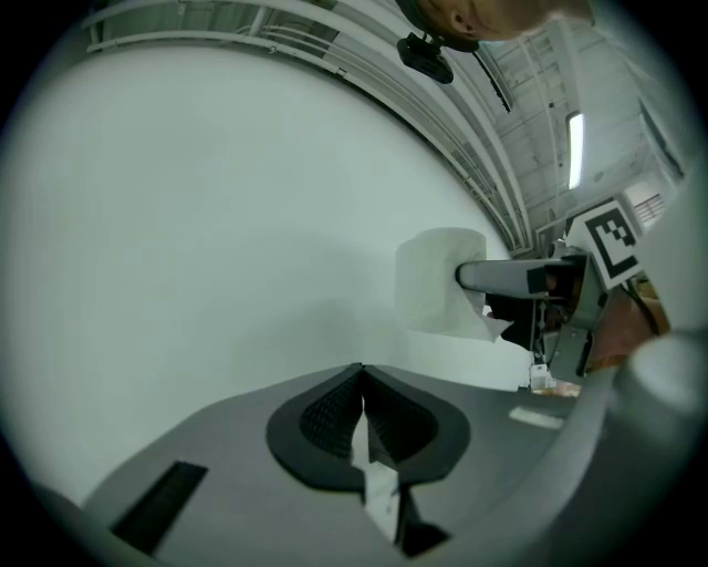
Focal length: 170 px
larger camera distance the spot at 346,132 or the spot at 321,141	The spot at 346,132.
depth of the spot at 305,258	9 in.
extra camera distance the spot at 235,152 compared to the spot at 509,281	4 in.
the spot at 392,232-the spot at 322,319 closer to camera	The spot at 322,319.
